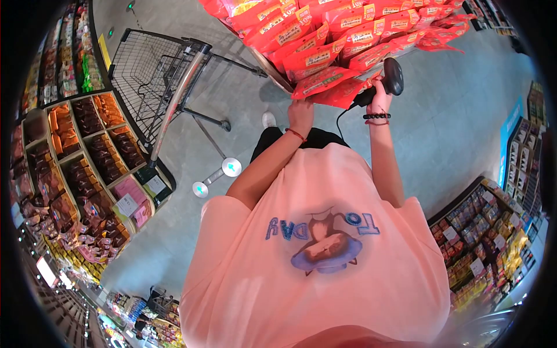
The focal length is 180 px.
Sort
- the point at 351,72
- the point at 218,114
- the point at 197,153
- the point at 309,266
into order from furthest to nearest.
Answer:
1. the point at 197,153
2. the point at 218,114
3. the point at 351,72
4. the point at 309,266

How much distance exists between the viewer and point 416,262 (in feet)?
0.502

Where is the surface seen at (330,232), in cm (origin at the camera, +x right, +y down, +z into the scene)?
(5.8, 7.1, 20.4)

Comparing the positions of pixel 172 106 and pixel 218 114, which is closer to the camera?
pixel 172 106

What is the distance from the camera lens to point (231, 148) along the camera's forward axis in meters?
1.444

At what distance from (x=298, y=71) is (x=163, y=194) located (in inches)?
62.04

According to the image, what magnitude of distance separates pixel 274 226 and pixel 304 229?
3.8 cm

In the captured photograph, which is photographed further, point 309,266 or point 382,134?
point 382,134

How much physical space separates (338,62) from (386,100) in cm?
19.4

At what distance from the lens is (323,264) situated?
16.3cm

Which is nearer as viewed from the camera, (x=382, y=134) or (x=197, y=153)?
(x=382, y=134)

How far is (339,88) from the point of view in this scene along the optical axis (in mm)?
381

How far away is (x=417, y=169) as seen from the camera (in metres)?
1.406

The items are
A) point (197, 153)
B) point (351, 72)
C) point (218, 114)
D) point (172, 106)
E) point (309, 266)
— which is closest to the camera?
point (309, 266)

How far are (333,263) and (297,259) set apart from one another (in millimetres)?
39

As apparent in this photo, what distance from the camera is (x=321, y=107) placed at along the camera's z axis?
124.2 centimetres

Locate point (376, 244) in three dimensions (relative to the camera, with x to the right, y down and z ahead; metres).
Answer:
(0.111, 0.083, 0.178)

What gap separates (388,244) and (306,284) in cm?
11.1

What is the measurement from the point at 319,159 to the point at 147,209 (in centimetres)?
156.8

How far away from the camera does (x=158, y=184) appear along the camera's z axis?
135.0 centimetres

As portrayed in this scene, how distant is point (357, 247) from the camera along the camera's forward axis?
176mm

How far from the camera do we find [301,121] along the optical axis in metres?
0.442

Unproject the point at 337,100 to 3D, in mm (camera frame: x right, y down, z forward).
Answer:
(115, -154, 343)
